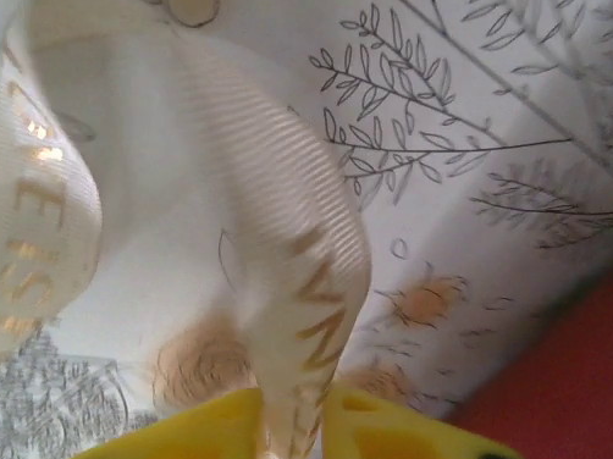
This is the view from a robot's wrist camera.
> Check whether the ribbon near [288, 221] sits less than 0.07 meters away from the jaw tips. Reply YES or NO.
YES
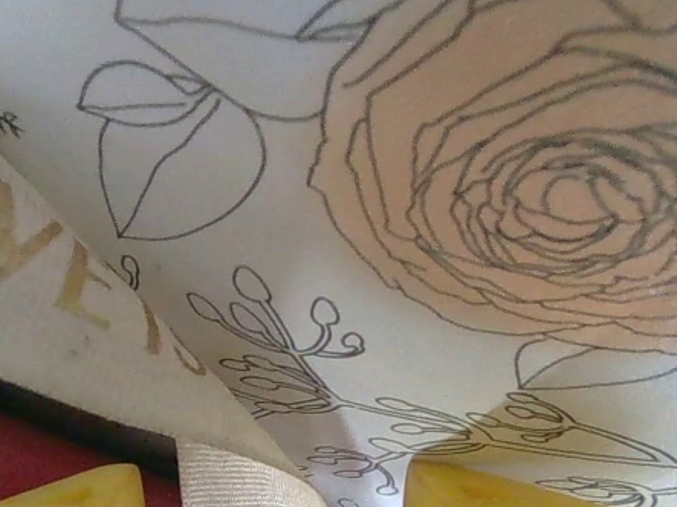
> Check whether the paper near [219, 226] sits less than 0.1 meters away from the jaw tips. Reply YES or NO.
YES
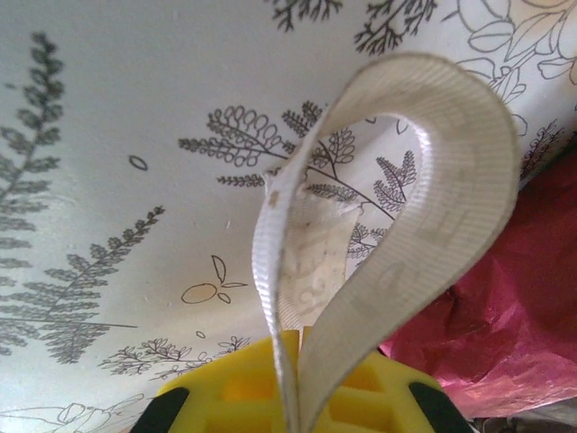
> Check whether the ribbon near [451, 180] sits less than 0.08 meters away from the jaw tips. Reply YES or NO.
YES
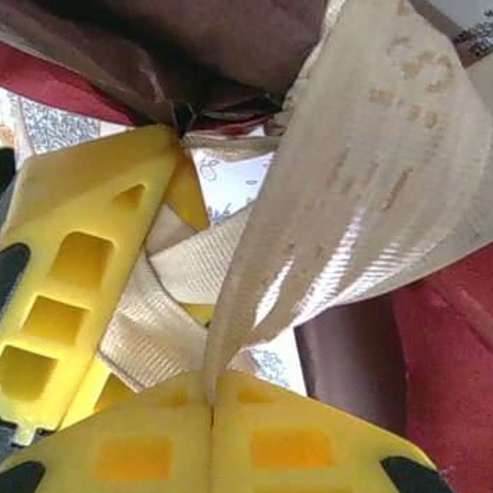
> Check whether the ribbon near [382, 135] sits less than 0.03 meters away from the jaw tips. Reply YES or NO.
NO
